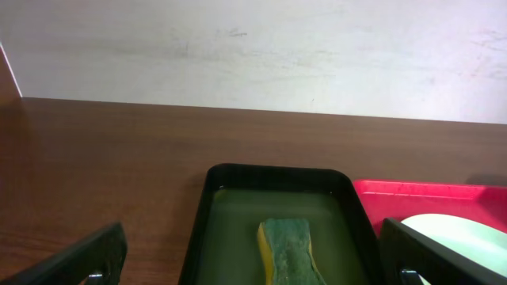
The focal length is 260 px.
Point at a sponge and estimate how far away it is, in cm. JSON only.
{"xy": [283, 241], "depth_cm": 26.2}
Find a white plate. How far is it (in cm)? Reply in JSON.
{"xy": [472, 238], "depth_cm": 30.5}
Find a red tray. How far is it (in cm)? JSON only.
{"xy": [393, 199], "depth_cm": 36.9}
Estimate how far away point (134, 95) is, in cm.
60.0
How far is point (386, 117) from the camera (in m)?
0.630
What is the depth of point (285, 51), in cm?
55.1
